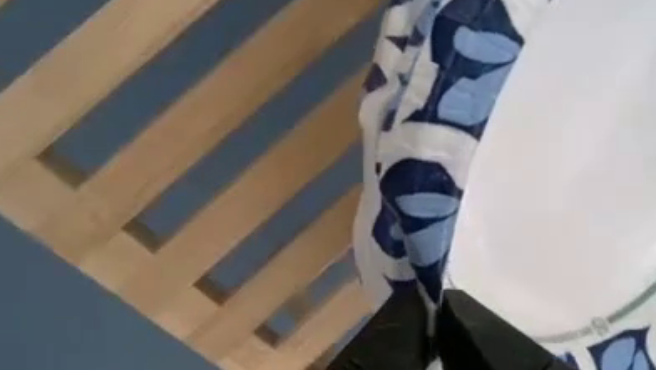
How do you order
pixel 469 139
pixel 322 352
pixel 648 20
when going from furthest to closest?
pixel 322 352, pixel 648 20, pixel 469 139

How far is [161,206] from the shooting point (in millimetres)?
149

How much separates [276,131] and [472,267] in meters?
0.066

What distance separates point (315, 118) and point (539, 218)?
0.068 meters

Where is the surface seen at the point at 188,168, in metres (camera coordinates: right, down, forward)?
(-0.036, -0.004, 0.145)

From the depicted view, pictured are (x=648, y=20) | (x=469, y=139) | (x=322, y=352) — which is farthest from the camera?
(x=322, y=352)

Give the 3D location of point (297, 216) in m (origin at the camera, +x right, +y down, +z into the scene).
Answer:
(-0.009, 0.010, 0.165)

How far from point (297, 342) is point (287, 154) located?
67 millimetres

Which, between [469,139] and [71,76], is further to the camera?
[71,76]

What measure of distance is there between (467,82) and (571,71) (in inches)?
2.12

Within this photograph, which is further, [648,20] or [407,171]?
[648,20]

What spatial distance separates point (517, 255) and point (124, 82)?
0.110m

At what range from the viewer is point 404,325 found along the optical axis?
85mm

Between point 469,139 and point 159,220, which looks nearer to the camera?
point 469,139

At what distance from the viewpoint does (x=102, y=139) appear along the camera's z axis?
0.463 feet

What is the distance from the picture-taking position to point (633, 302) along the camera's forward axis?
0.158 meters

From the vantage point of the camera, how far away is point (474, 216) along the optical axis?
5.11 inches

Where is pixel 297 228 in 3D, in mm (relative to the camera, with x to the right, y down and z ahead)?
(-9, 13, 165)

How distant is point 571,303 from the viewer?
155mm

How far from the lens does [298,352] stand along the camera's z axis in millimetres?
183

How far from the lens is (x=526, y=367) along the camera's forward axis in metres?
0.068

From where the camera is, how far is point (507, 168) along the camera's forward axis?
0.422 feet

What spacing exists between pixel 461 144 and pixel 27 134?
0.100m
